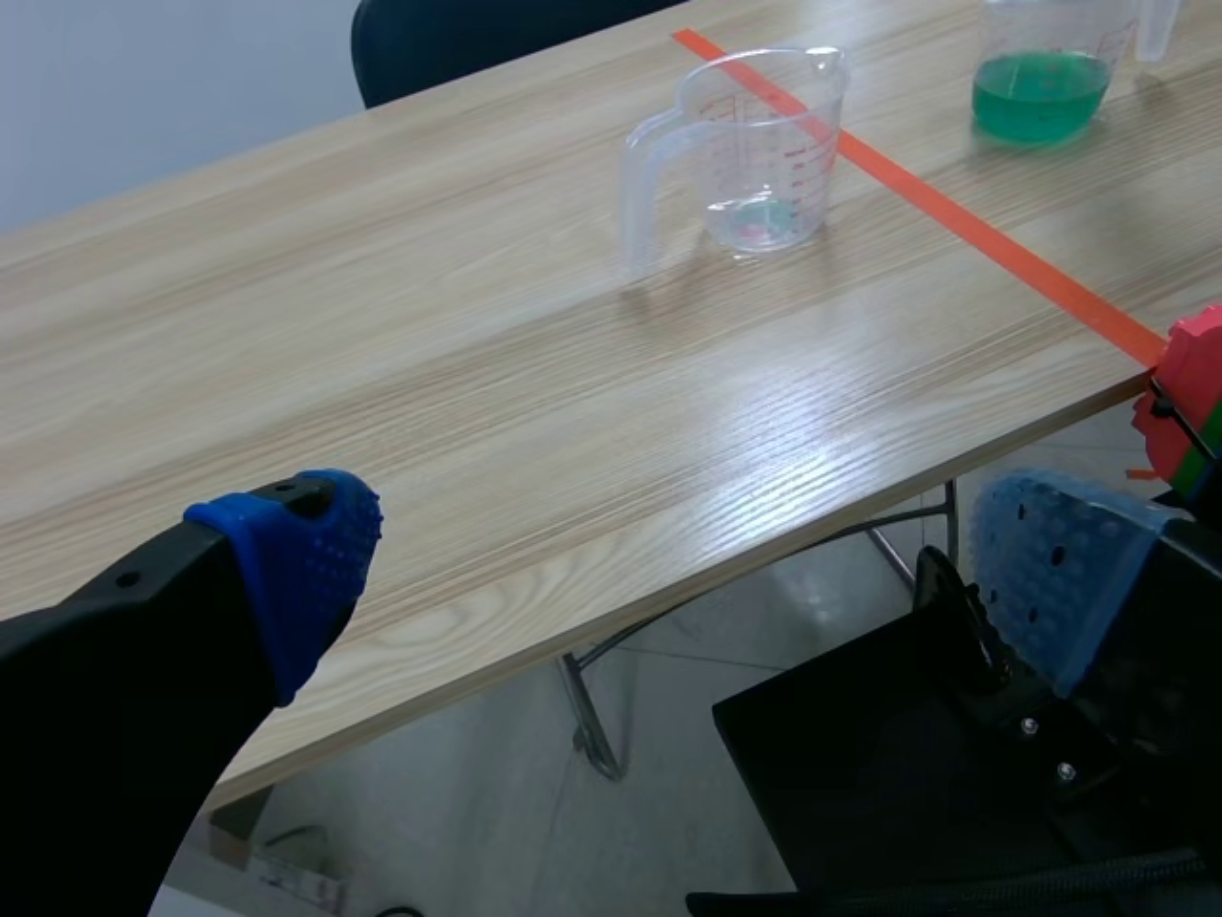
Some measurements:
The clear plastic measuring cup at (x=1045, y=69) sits 44 cm from the camera.
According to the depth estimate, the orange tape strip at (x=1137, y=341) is 35 cm from the camera.
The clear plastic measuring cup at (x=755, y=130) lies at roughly 38 cm from the camera.
